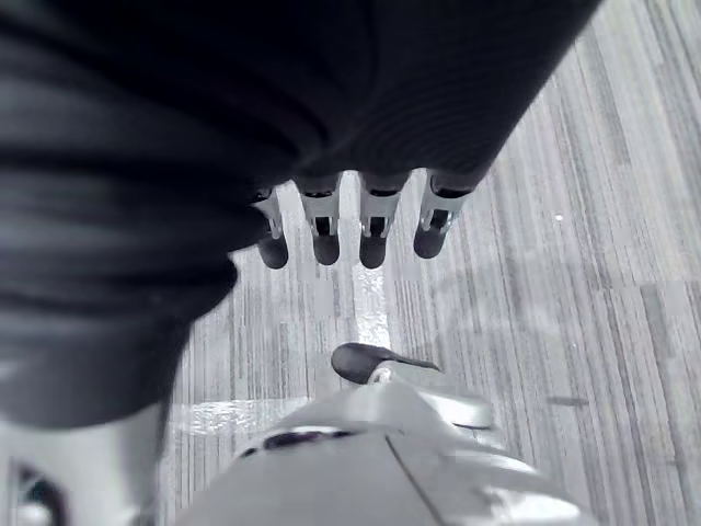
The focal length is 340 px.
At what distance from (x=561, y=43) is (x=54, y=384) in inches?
4.40

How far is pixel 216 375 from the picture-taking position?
25.48 inches

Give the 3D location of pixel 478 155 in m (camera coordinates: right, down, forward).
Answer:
(0.041, -0.035, 0.098)

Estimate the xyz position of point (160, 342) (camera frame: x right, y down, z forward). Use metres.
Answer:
(-0.032, 0.011, 0.063)

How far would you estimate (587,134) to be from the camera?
567 mm

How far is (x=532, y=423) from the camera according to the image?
1.758ft

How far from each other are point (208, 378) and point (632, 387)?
2.285 feet

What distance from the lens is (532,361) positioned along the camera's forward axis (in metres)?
0.545

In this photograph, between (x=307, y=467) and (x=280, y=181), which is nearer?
(x=280, y=181)

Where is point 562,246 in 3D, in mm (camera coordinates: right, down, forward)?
(363, -54, 552)

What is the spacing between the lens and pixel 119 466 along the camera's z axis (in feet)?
0.295

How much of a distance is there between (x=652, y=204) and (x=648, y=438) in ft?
1.162

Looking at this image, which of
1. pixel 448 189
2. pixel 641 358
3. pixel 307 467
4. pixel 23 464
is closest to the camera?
pixel 23 464

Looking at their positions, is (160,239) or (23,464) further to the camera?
(23,464)

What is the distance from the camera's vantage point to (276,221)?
6.50 inches

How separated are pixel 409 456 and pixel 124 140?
178 mm

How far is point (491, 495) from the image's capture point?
160 millimetres

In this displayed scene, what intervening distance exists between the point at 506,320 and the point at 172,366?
1.883 feet

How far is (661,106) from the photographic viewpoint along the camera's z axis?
0.553 metres

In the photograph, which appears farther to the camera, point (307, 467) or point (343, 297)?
point (343, 297)

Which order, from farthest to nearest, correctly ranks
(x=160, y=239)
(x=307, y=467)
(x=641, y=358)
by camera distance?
(x=641, y=358) → (x=307, y=467) → (x=160, y=239)

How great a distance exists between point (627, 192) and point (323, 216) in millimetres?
618

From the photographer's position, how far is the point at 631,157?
0.552m
